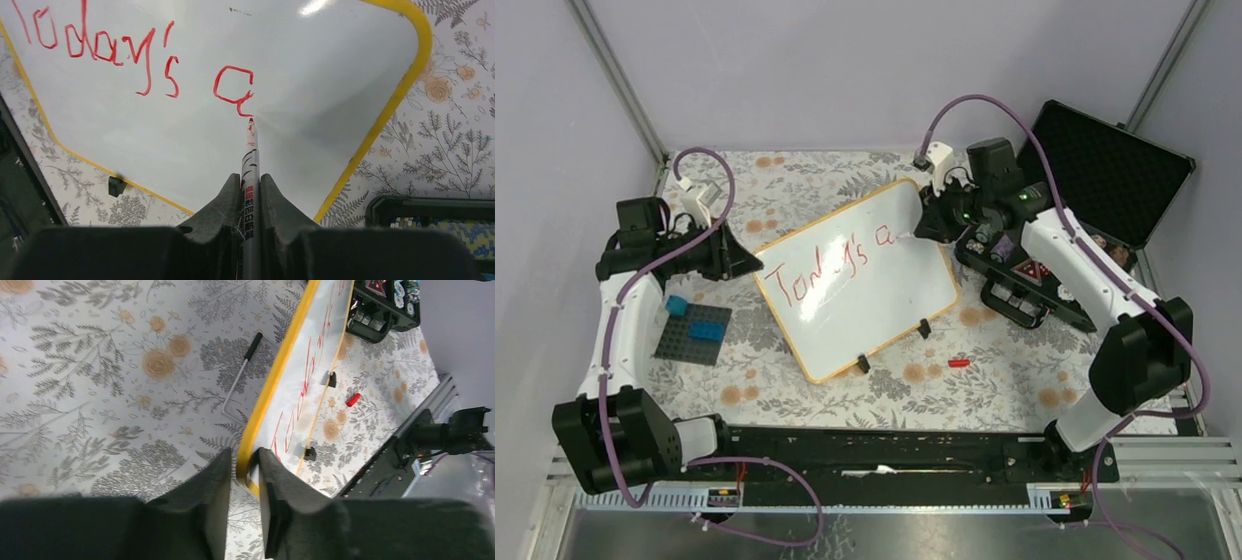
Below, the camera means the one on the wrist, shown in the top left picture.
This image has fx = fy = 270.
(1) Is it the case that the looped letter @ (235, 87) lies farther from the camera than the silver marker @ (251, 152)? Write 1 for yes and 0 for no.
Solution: 1
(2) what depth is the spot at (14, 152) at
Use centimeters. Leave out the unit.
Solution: 42.0
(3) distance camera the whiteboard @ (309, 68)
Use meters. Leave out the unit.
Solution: 0.164
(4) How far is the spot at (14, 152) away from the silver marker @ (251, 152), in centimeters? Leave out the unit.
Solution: 44.9
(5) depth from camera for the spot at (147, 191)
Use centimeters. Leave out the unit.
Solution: 35.2
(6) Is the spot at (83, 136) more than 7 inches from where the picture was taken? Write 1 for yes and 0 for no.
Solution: 1
